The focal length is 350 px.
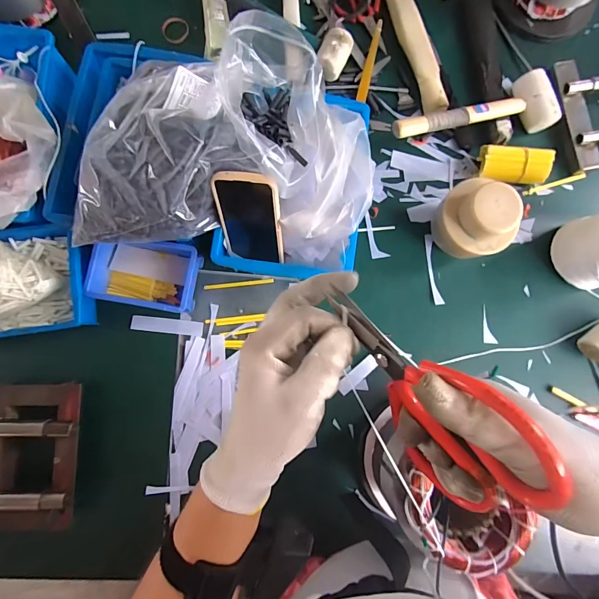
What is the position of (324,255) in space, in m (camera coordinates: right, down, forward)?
(0.037, -0.066, 0.524)

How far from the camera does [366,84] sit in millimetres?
602

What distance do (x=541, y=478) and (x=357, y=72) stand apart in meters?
0.657

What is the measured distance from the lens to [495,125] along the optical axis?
59.8 centimetres

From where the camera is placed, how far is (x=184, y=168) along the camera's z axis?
414 mm

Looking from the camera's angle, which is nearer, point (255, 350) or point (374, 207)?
point (255, 350)

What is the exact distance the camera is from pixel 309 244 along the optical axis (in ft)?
1.684

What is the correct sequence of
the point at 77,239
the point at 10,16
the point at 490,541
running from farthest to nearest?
1. the point at 10,16
2. the point at 77,239
3. the point at 490,541

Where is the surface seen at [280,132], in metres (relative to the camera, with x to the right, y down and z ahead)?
(-0.027, -0.234, 0.493)

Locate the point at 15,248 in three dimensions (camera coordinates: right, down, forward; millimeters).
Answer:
(-408, -74, 516)

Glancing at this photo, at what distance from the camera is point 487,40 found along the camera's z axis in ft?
2.019

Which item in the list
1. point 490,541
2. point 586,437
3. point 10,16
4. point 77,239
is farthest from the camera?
point 10,16

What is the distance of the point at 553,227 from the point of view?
0.600 meters

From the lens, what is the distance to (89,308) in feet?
1.699

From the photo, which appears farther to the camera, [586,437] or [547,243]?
[547,243]

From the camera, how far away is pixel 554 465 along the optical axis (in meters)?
0.164

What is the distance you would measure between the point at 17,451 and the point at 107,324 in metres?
0.226

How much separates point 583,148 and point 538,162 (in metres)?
0.111

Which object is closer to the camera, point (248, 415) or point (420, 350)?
point (248, 415)

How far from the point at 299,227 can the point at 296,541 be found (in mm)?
347

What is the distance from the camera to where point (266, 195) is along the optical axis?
0.428 meters

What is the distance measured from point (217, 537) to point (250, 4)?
2.469 feet

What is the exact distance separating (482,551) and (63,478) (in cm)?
53.9
